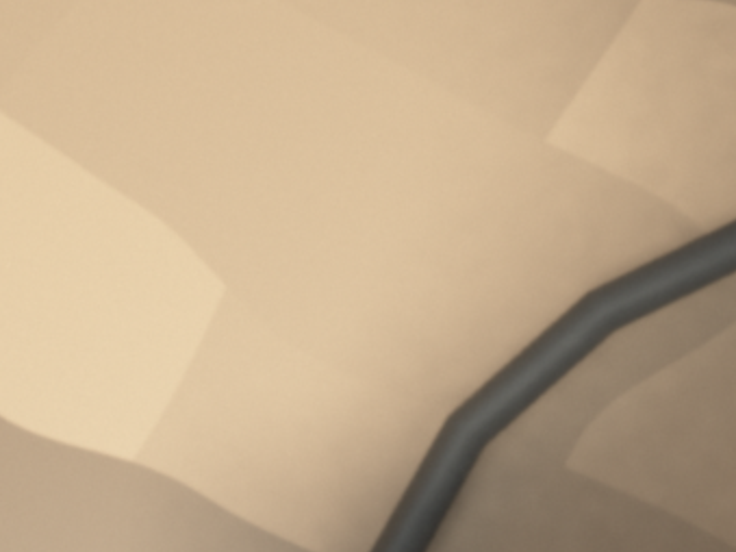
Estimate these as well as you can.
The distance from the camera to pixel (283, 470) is 155mm.
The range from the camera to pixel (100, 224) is 167mm.
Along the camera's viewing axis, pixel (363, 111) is 165mm out.
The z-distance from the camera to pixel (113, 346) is 163mm.
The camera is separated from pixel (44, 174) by 170mm.
